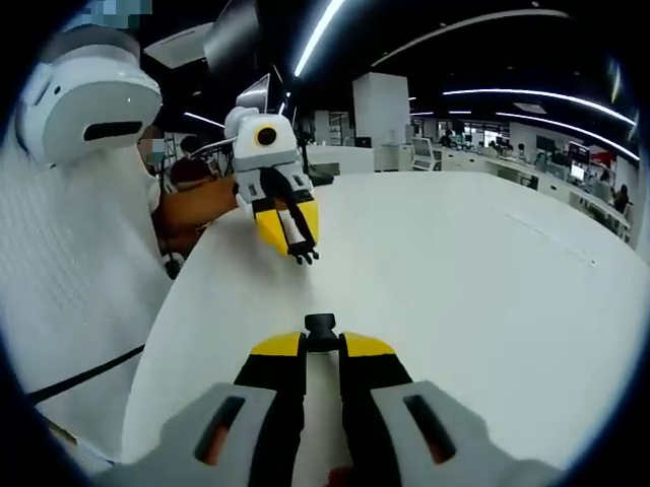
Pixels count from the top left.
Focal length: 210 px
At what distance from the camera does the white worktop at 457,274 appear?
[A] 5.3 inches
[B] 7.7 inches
B
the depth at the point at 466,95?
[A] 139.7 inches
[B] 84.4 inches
A
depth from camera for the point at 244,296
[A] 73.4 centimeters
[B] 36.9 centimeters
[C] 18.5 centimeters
C
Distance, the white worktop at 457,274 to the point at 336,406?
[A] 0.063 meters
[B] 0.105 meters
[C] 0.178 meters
C
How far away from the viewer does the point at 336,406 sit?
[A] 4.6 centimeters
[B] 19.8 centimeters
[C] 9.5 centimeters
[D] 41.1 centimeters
C
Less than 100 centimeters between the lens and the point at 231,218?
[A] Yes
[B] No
A
